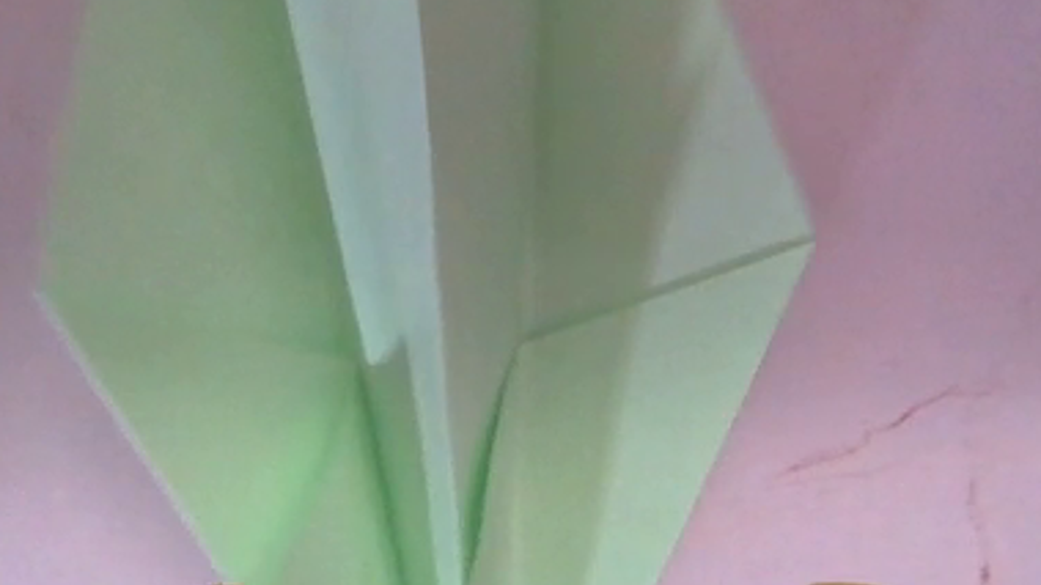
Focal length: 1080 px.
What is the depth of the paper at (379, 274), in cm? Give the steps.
Actual size ≈ 12.6 cm
Edge pixels: (52, 216), (764, 343)
Size in pixels = √((764 − 52)² + (343 − 216)²) = 723 px
Distance from the camera = focal length × actual size ÷ size in pixels = 1080 × 12.6 ÷ 723 = 18.8 cm
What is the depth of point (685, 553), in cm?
19.6
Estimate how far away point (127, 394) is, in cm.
18.1
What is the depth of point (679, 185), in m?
0.195
